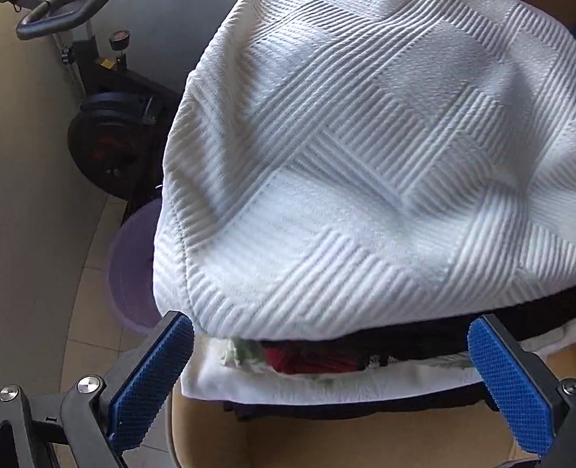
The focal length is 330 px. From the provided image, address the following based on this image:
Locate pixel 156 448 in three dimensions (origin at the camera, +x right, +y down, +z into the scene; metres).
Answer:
(-0.435, 0.675, 0.824)

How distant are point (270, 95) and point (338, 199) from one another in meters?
0.08

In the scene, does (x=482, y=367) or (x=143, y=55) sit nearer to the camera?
(x=482, y=367)

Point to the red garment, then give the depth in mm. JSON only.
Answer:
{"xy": [307, 357], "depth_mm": 222}

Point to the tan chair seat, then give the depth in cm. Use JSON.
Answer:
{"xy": [329, 467], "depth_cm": 41.3}

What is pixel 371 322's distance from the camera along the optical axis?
6.71 inches

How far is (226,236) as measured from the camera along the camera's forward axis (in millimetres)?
191

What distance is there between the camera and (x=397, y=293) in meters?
0.16

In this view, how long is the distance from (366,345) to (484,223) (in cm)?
11.4

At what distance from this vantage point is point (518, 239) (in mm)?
177

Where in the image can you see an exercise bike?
[76, 6]

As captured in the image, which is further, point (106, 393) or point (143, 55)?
point (143, 55)

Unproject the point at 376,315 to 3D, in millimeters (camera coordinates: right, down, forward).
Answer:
(46, 44, 167)

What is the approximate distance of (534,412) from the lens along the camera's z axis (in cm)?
5.6

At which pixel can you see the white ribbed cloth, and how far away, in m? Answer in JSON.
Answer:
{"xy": [382, 156], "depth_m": 0.196}

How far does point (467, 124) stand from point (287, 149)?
126 millimetres

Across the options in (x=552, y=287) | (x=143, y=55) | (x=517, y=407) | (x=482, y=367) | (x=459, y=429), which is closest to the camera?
(x=517, y=407)

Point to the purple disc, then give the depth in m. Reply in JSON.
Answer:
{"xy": [130, 274], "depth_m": 0.997}

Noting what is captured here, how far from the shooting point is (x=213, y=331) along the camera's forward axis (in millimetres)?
177

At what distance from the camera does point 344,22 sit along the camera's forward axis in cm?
21.9

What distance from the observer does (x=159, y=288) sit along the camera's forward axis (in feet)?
0.62

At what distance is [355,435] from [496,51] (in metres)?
0.53
